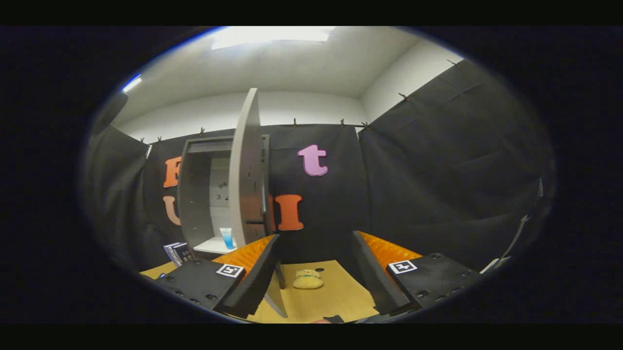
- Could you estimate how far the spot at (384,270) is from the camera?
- Maybe 80 mm.
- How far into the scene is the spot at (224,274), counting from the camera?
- Its depth is about 64 mm.
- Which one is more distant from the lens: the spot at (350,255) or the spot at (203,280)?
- The more distant is the spot at (350,255).
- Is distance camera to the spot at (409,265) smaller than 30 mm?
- no
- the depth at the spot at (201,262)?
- The spot at (201,262) sits about 69 mm away.
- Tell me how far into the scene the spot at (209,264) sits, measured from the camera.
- 70 mm or so.
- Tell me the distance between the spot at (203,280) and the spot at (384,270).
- Best guess: 108 mm.
